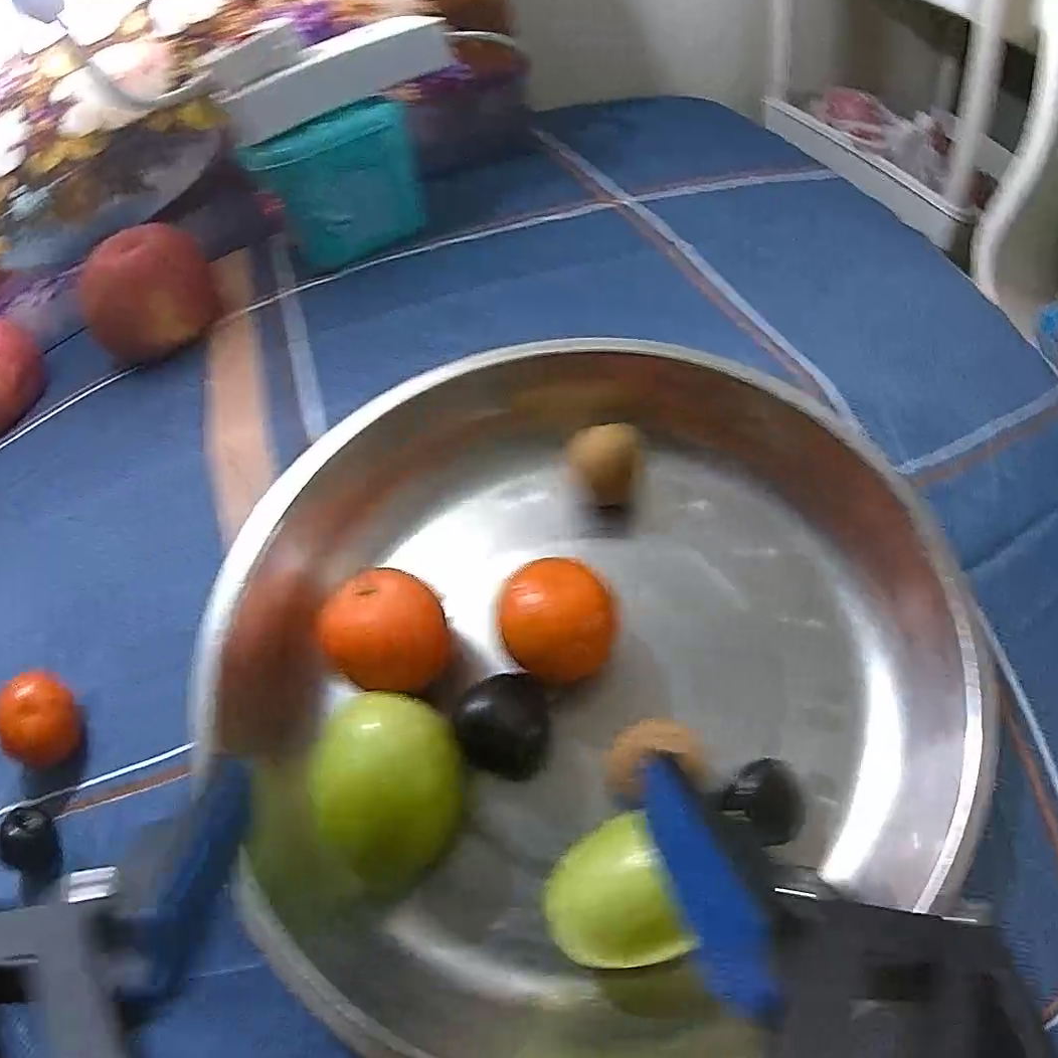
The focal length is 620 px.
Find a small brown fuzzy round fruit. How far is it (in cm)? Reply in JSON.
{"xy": [605, 454], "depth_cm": 19.7}
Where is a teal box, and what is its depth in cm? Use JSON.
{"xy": [343, 173], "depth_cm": 25.6}
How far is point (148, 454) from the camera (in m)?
0.263
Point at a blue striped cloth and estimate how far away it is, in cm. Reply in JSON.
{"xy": [69, 549], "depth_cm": 25.0}
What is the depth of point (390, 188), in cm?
27.5
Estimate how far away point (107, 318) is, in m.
0.265
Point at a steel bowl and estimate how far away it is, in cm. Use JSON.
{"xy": [796, 608], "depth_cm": 18.4}
